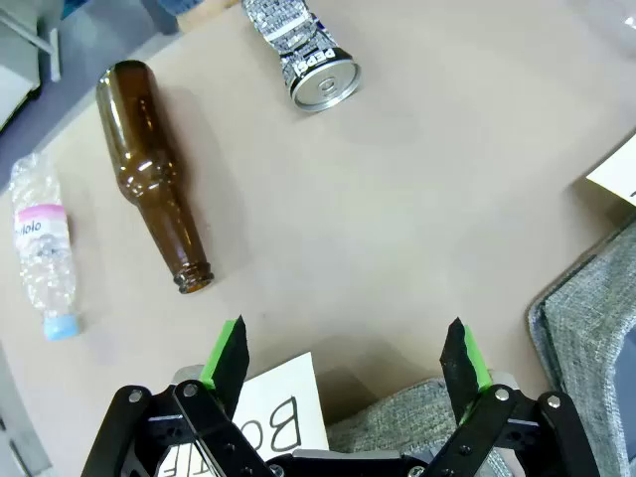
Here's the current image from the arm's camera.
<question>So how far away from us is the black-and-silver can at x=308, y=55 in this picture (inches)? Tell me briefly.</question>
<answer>Maybe 8.3 in.</answer>
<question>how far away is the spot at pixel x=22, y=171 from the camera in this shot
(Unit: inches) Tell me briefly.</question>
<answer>Maybe 10.2 in.</answer>
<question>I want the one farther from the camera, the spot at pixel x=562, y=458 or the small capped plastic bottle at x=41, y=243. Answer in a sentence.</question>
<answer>The small capped plastic bottle at x=41, y=243 is the more distant one.</answer>
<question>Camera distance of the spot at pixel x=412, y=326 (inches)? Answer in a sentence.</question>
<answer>I'd say 9.2 in.</answer>
